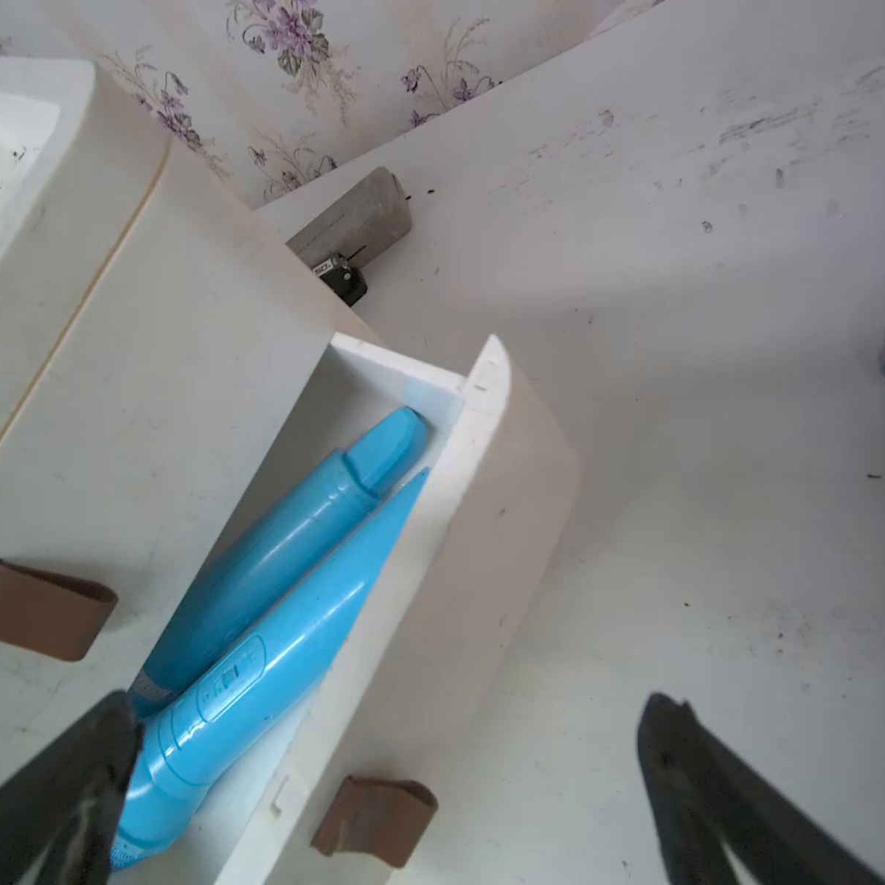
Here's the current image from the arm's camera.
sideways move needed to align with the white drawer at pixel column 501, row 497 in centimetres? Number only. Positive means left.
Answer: -3.7
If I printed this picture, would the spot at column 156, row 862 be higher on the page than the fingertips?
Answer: no
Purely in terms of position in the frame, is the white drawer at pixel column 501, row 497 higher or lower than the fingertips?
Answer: higher
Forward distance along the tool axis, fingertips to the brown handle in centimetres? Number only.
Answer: 2.0
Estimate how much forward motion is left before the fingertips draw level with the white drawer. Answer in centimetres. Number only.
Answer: 6.8
